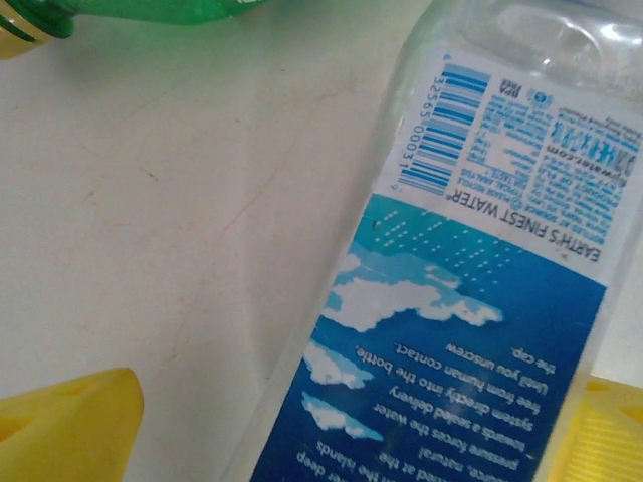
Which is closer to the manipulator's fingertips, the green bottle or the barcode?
Go with the barcode.
